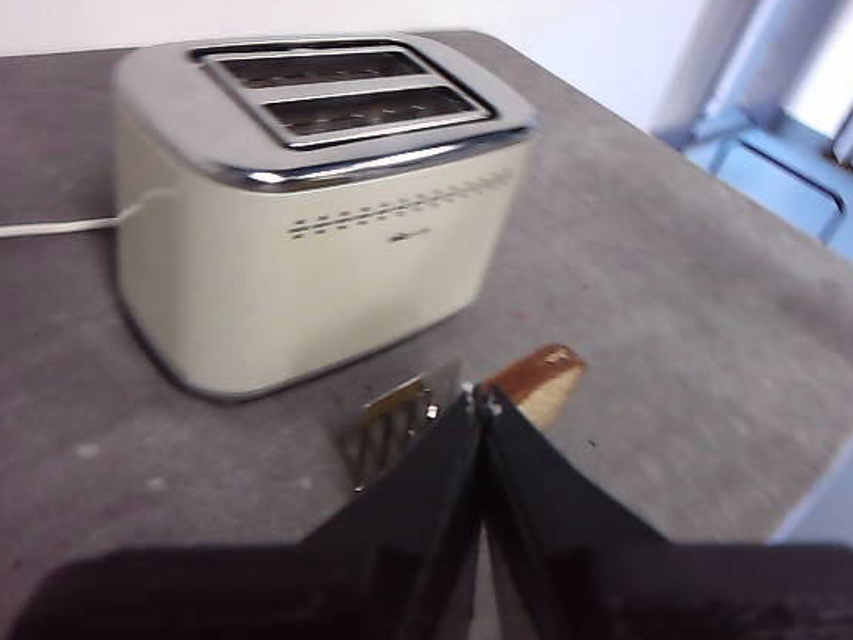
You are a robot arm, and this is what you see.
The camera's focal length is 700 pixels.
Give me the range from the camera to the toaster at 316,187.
Roughly 14.2 in from the viewpoint.
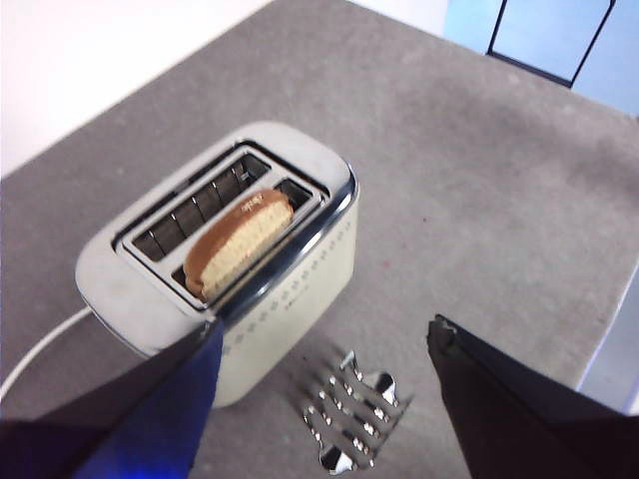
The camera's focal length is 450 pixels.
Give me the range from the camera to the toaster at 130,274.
Roughly 14.8 in from the viewpoint.
